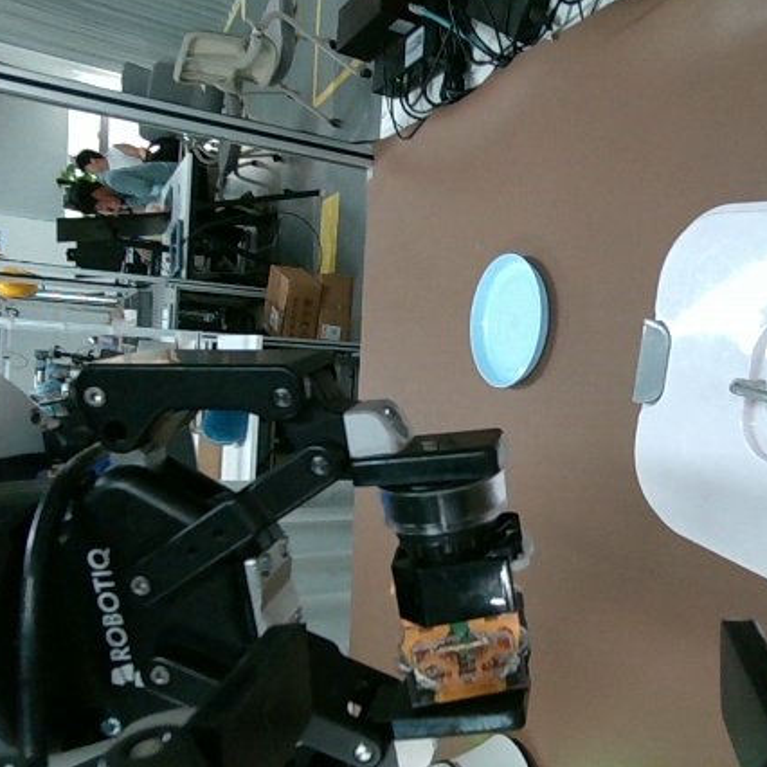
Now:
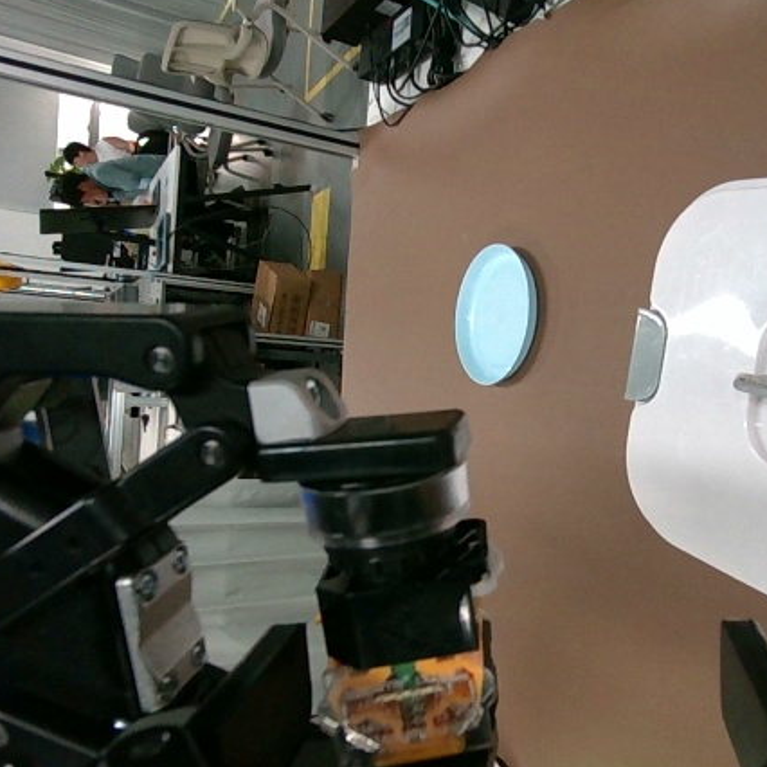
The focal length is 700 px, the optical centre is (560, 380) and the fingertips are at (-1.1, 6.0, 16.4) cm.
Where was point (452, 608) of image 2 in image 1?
[496, 580]
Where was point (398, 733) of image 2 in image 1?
[456, 676]
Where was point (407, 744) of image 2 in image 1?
[462, 684]
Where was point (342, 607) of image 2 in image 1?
[413, 580]
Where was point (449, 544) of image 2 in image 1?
[491, 532]
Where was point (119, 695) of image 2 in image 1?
[246, 647]
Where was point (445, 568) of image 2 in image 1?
[490, 549]
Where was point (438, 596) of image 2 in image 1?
[485, 571]
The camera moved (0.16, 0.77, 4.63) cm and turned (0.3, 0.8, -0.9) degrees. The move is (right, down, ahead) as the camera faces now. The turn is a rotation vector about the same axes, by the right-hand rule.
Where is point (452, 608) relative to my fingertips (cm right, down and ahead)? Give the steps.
Same point in image 1: (496, 580)
Lens distortion: small
With the camera's turn undone = (496, 580) rotated by (-0.3, -0.8, 0.9) degrees = (483, 583)
Parallax in x = 483 - 452 = 31 px
Pixels from centre = 483 - 560 = -77 px
Depth = (focal length · move right - pixels from centre · move ahead) / parallax = (700 · 0.16 - (-77) · 4.63) / 31 = (112 - (-356.51)) / 31 = 468.51 / 31 = 15.1 cm
Right of the camera = (x - centre x) · depth / focal length = (452 - 560) · 15.1 / 700 = -2.3 cm
Down from the camera = (y - centre y) · depth / focal length = (608 - 380) · 15.1 / 700 = 4.9 cm
Offset = (right, down, depth) - fingertips = (-2.3, 4.9, 15.1) - (-1.1, 6.0, 16.4) = (-1.2, -1.1, -1.3) cm
Between the fingers? maybe
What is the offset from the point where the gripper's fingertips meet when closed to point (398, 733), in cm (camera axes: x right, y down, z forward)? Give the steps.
Same point in image 1: (456, 676)
Lens distortion: small
With the camera's turn undone = (456, 676) rotated by (-0.3, -0.8, 0.9) degrees = (441, 679)
Parallax in y = 679 - 733 = -54 px
Pixels from centre = 679 - 380 = 299 px
Depth = (focal length · move down - pixels from centre · move ahead) / parallax = (700 · 0.77 - 299 · 4.63) / (-54) = (539 - 1384.37) / (-54) = -845.37 / (-54) = 15.7 cm
Right of the camera = (x - centre x) · depth / focal length = (398 - 560) · 15.7 / 700 = -3.6 cm
Down from the camera = (y - centre y) · depth / focal length = (733 - 380) · 15.7 / 700 = 7.9 cm
Offset = (right, down, depth) - fingertips = (-3.6, 7.9, 15.7) - (-1.1, 6.0, 16.4) = (-2.5, 1.9, -0.7) cm
Between the fingers? no
